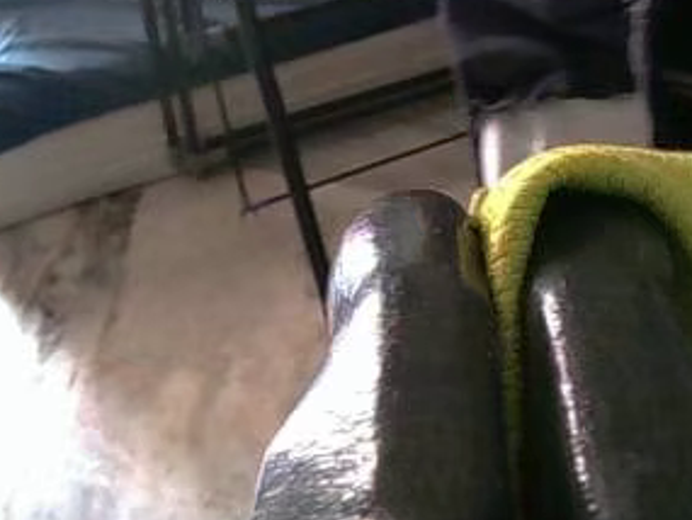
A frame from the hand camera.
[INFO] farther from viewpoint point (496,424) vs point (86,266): point (86,266)
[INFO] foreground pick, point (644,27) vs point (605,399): point (605,399)
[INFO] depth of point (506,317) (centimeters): 7.5
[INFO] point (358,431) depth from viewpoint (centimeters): 6.3
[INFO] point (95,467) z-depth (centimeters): 107.4
